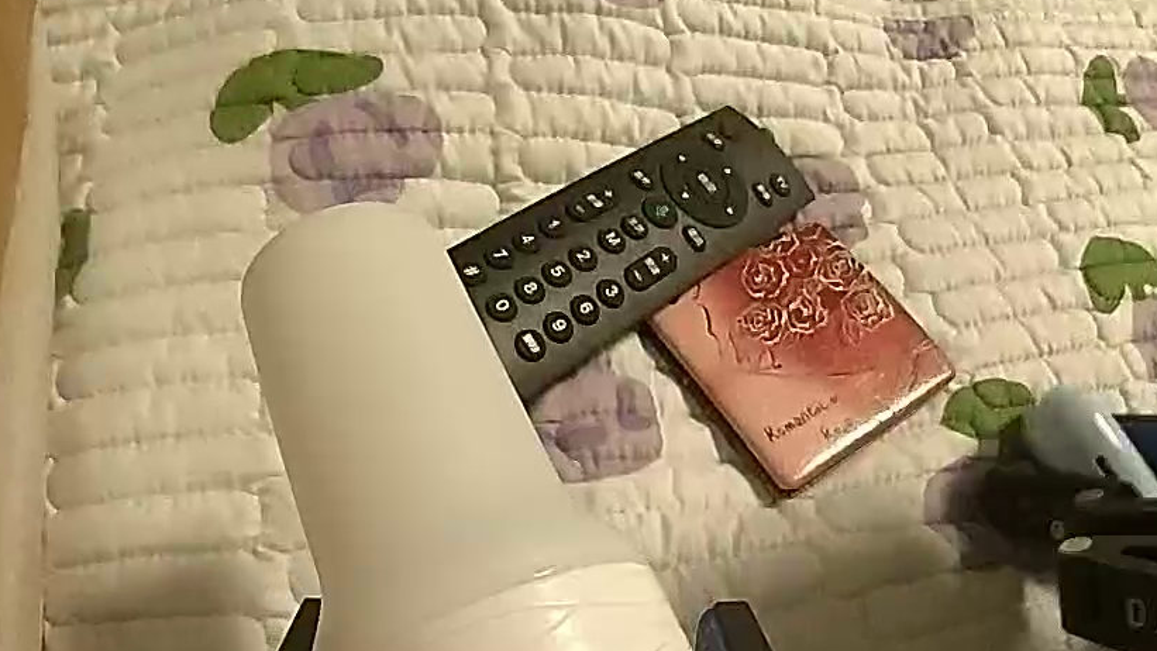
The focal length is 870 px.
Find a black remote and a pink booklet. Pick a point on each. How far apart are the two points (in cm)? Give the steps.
Black remote: pixel (575, 268), depth ≈ 21.6 cm
Pink booklet: pixel (803, 350), depth ≈ 22.7 cm
Difference across the image ≈ 6.6 cm
Depth difference = 22.7 - 21.6 = 1.1 cm
Total distance = √(difference across the image² + depth difference²) = √(6.6² + 1.1²) = 6.7 cm
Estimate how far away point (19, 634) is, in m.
0.138
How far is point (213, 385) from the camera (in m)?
0.202
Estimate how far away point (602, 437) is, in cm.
21.2
